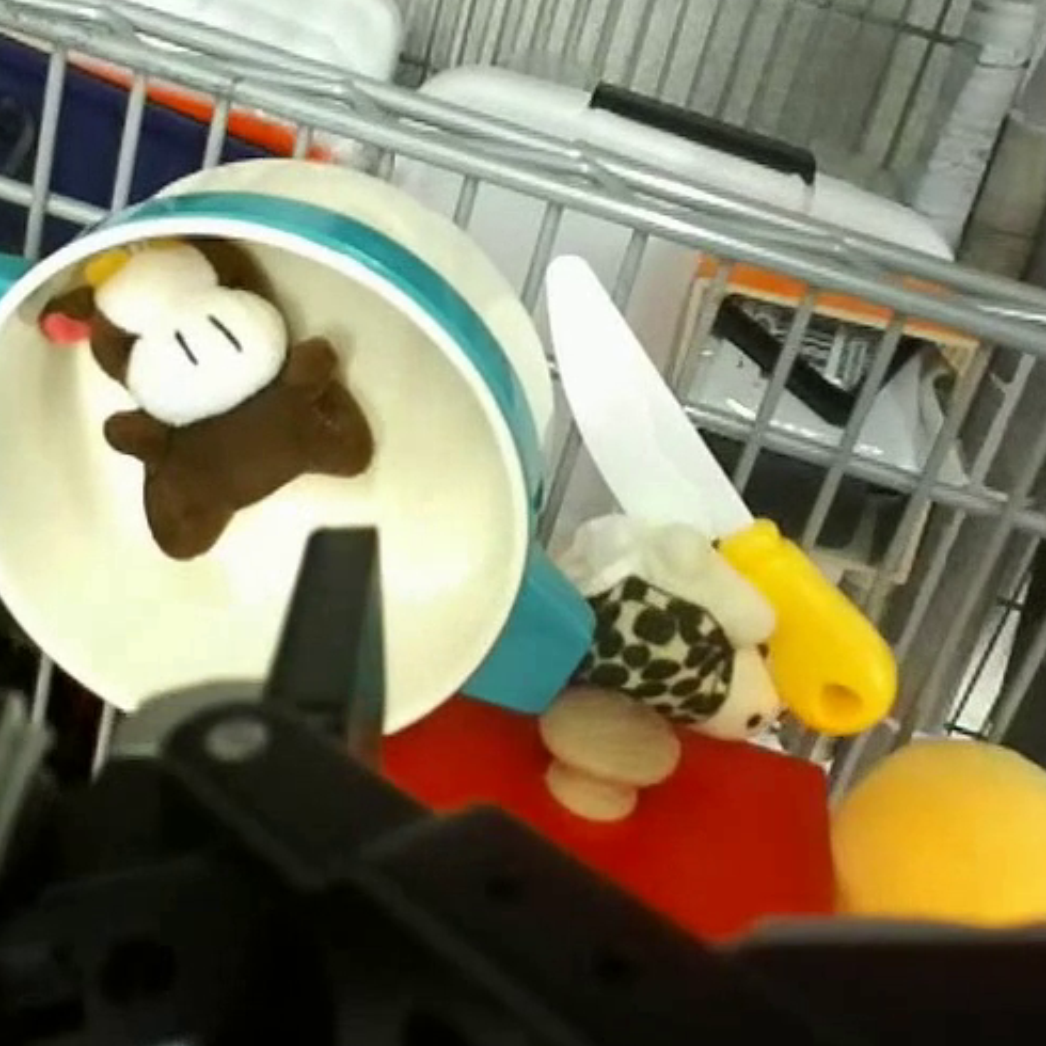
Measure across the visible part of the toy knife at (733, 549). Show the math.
True span ≈ 12.4 cm
Opposite edges: (547, 313), (872, 725)
Span in the image = √((872 - 547)² + (725 - 313)²) = 525 px
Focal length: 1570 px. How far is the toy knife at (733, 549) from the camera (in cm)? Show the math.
Distance from the camera = focal length × true span / span in the image = 1570 × 12.4 / 525 = 37.1 cm
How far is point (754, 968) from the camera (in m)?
0.093
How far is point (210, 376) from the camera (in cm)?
33.8
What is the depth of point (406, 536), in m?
0.383
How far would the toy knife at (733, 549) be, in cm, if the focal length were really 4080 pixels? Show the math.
Distance from the camera = focal length × true span / span in the image = 4080 × 12.4 / 525 = 96.4 cm
